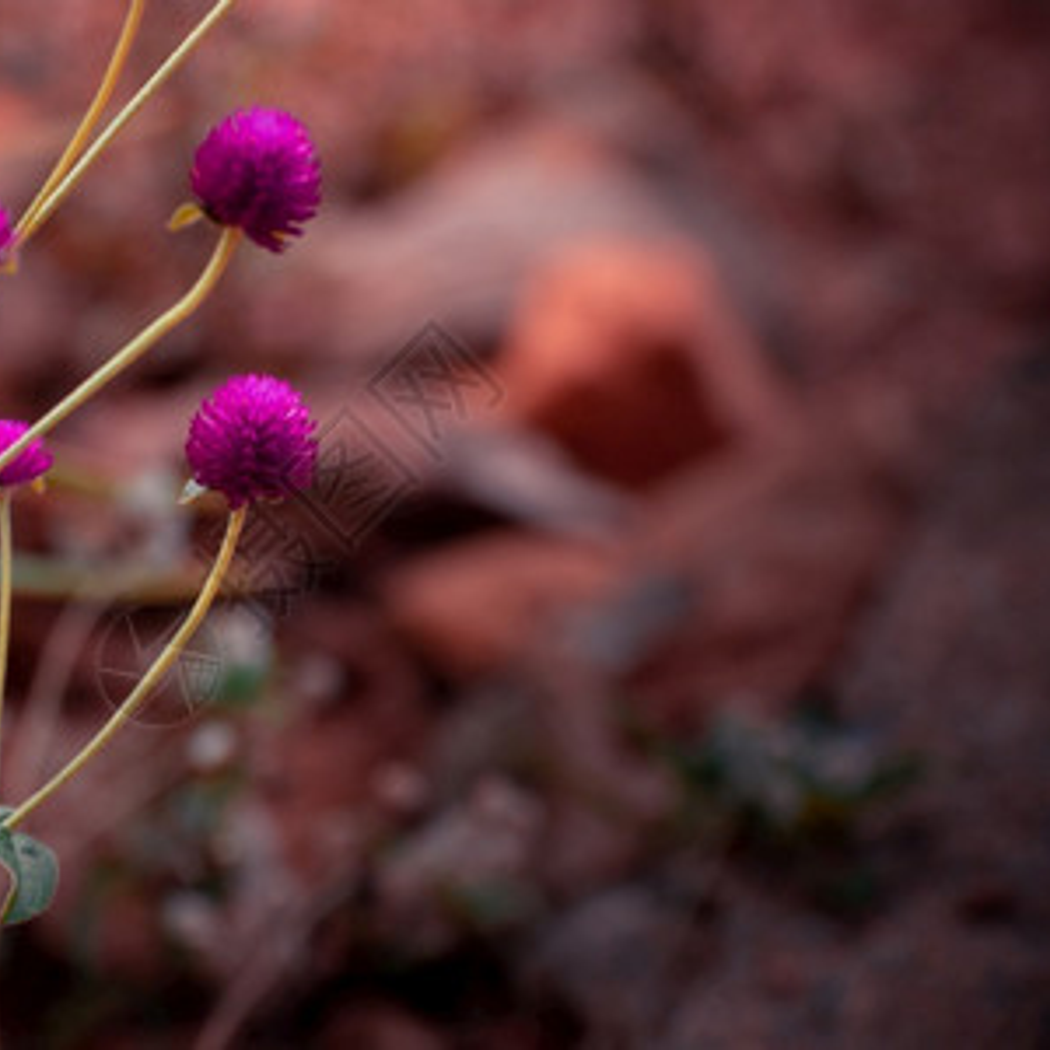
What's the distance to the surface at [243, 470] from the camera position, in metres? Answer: The surface at [243, 470] sits about 0.272 metres away.
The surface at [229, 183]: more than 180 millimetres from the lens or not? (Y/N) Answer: Y
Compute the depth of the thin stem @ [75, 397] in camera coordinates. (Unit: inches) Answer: Close to 10.3 inches.
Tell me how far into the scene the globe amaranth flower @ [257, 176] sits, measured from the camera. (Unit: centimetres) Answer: Depth: 26.7 centimetres.
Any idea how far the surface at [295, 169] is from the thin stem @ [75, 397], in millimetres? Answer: Just about 52 millimetres.
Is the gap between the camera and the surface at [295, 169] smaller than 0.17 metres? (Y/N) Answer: N
